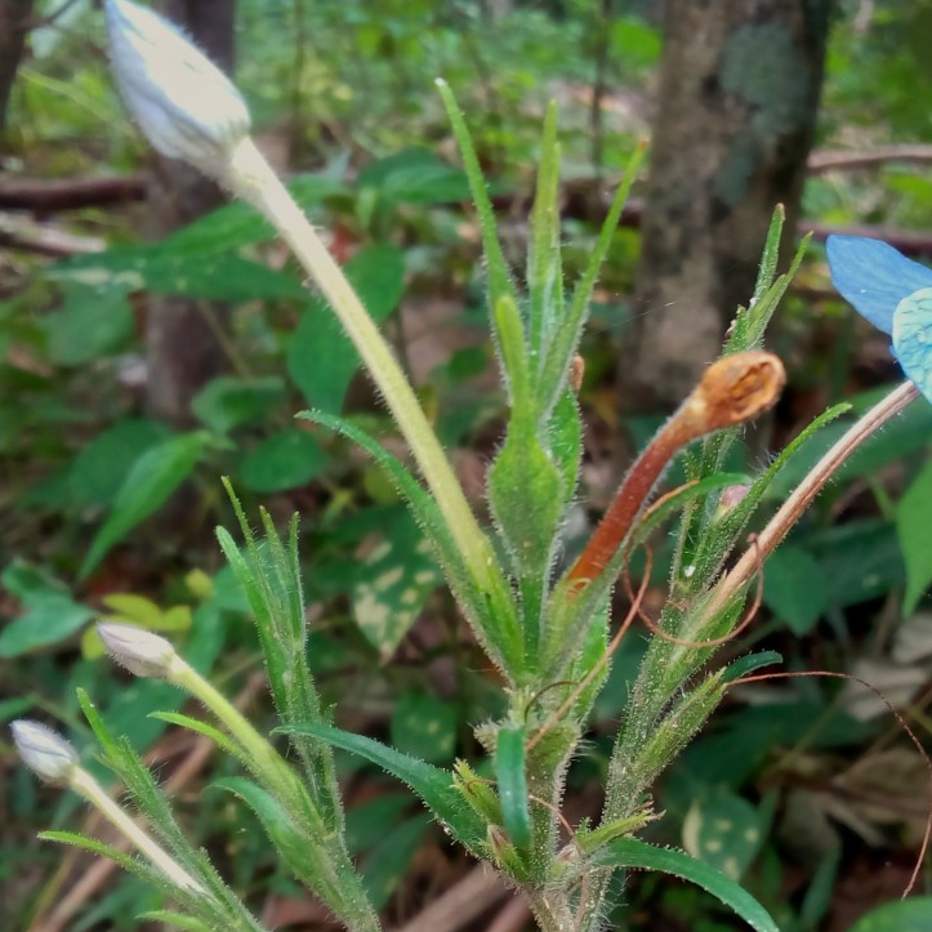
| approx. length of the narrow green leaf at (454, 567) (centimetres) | 2 |
